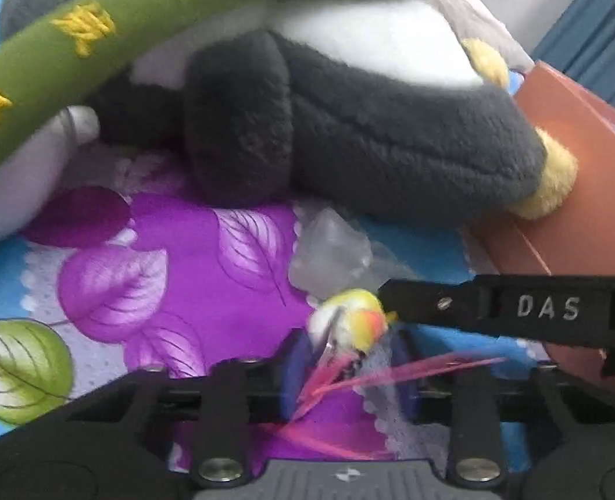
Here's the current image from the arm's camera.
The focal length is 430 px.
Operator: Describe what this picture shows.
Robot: A black gripper is positioned around a small colorful object on patterned fabric, with a dark plush toy and a reddish-brown object nearby.
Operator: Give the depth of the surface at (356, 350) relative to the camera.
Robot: 0.144 meters
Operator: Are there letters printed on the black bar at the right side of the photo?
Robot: Yes, there are letters printed on it.
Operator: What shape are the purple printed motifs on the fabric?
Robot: They are shaped like leaves.
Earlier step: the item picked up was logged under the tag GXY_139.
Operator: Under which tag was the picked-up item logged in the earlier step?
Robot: It was logged under the tag GXY_139.
